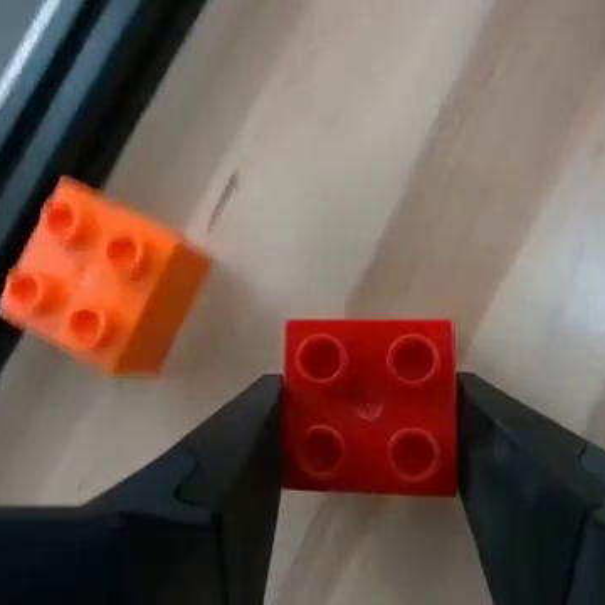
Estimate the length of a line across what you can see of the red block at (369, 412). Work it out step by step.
Actual span ≈ 2.9 cm
Edge pixels: (369, 320), (369, 491)
Span in pixels = 491 − 320 = 171 px
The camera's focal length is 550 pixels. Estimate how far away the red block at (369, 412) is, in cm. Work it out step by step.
Depth = focal length × actual span ÷ span in pixels = 550 × 2.9 ÷ 171 = 9.3 cm
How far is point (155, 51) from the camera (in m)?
0.135
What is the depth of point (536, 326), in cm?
11.2
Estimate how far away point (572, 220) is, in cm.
11.3
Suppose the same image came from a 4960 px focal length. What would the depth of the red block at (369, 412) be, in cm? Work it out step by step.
Depth = focal length × actual span ÷ span in pixels = 4960 × 2.9 ÷ 171 = 84.1 cm
